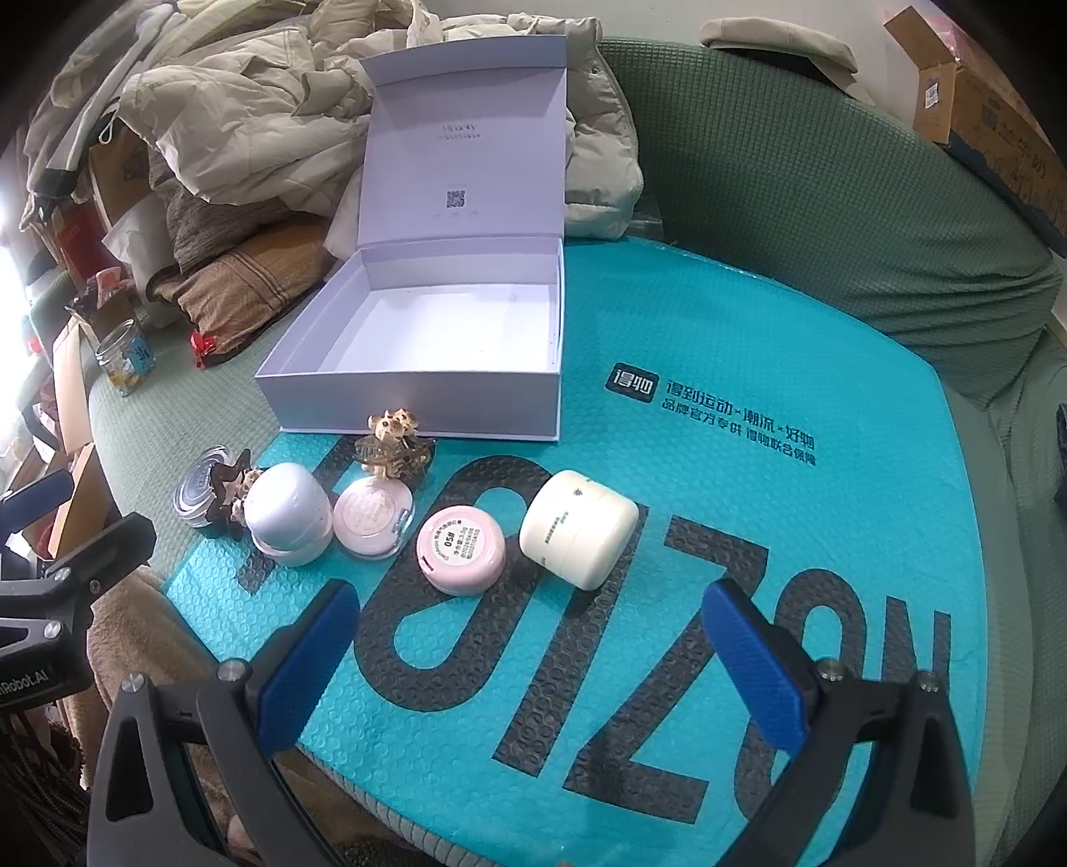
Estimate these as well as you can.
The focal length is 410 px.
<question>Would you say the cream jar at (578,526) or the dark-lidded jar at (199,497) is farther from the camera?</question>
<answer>the dark-lidded jar</answer>
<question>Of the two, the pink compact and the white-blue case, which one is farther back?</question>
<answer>the pink compact</answer>
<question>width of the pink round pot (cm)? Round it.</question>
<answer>5 cm</answer>
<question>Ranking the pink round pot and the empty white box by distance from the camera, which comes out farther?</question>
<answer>the empty white box</answer>
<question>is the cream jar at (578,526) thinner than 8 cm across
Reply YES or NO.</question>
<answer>YES</answer>
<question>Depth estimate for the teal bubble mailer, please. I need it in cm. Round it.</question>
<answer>36 cm</answer>
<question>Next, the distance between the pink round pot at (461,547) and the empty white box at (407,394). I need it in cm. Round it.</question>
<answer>11 cm</answer>
